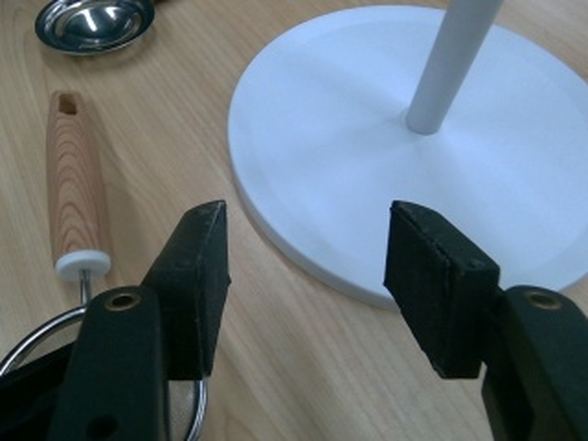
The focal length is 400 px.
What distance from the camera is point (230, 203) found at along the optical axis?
19.8 centimetres

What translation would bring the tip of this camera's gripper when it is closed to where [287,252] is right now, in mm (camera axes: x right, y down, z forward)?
(-9, 8, 69)

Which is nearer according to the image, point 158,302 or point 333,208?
point 158,302

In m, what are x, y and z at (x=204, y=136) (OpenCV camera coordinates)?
(-0.049, -0.046, 0.219)

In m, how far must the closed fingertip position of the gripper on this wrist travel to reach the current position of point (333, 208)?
0.07

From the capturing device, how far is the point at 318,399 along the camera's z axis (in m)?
0.15

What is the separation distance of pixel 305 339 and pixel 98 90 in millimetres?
189

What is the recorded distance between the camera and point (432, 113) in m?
0.20

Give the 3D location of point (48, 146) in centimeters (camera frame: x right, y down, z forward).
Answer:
(-12.0, -3.6, 19.2)

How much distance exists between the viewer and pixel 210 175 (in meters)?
0.21

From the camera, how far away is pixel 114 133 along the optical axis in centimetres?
21.9

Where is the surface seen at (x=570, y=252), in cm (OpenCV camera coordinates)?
(12.1, 1.4, 17.7)

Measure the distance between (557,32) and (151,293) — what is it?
0.32 meters

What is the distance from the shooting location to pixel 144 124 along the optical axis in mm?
222

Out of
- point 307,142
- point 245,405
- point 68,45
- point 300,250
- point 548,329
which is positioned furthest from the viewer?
point 68,45

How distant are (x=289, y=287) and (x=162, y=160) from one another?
0.318 ft

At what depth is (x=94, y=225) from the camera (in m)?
0.17

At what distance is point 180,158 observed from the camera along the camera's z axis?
211mm

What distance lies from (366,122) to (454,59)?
0.06 m

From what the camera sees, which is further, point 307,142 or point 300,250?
point 307,142

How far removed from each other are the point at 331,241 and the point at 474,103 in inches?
4.76

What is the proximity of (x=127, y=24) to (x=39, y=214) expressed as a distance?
0.14m

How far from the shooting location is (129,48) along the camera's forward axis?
10.04 inches

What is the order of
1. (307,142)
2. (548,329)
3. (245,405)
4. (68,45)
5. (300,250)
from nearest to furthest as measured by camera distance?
(548,329) → (245,405) → (300,250) → (307,142) → (68,45)

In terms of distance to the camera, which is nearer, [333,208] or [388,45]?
[333,208]

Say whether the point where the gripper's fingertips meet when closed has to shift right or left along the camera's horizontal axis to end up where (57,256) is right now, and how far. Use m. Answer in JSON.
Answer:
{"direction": "left", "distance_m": 0.100}

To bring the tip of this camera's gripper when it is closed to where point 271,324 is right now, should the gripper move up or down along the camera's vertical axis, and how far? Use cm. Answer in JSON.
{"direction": "down", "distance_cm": 3.7}
